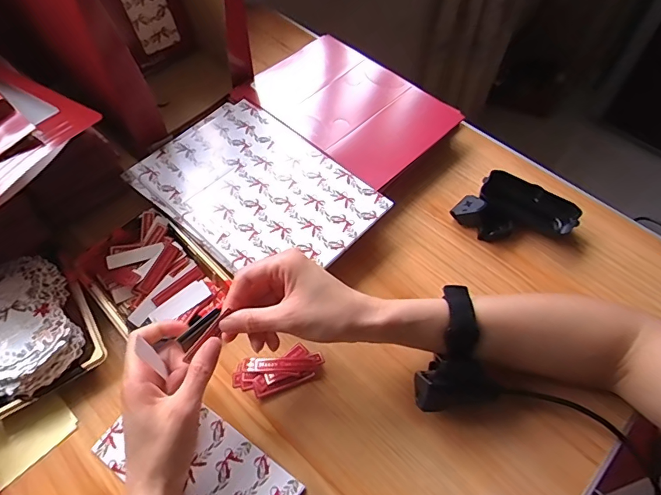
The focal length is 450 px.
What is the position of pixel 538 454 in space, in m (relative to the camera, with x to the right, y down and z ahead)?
(0.183, 0.182, 0.395)

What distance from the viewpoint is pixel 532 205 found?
0.538 meters

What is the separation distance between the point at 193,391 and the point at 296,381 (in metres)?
0.109

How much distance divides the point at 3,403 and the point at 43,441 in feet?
0.175

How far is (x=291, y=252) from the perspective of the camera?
0.380 m

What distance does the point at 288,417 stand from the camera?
16.27 inches

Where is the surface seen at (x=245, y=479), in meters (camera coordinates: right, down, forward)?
(-0.071, 0.195, 0.376)

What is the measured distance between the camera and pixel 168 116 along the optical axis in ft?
2.045

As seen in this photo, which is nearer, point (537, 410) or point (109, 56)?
point (537, 410)

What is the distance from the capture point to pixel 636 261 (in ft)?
1.647

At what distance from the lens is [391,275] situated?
0.496m

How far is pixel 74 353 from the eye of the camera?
1.381 ft

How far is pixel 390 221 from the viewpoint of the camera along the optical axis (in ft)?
1.762

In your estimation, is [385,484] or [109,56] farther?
[109,56]

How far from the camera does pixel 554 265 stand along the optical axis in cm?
49.8

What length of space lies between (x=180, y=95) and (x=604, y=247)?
0.579 m

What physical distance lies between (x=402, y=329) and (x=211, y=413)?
0.190m

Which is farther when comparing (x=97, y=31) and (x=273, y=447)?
(x=97, y=31)

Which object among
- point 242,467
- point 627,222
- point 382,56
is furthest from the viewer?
point 382,56

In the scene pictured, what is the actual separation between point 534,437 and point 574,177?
159.8cm

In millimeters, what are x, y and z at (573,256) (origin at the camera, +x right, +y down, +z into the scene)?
(273, 10, 504)

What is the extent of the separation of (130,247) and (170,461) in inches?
9.79

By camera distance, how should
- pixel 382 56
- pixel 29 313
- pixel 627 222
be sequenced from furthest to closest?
pixel 382 56 > pixel 627 222 > pixel 29 313
